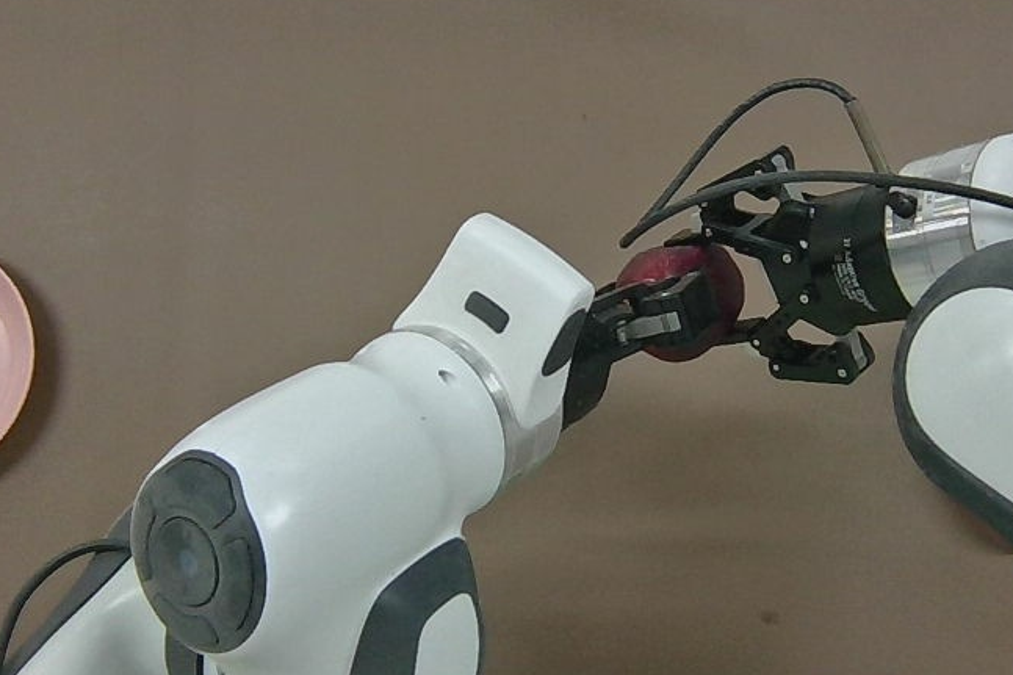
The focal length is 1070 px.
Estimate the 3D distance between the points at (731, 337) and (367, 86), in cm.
42.2
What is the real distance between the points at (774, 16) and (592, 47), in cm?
15.8
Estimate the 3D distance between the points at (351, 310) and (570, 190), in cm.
20.6
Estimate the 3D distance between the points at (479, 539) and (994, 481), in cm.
54.1
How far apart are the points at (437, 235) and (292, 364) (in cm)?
15.8
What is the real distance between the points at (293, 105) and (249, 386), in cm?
23.7
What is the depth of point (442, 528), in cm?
44.5
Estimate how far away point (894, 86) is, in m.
0.909
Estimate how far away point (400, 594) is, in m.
0.418
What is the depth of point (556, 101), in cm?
90.6
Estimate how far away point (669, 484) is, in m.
0.863
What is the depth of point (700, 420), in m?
0.867
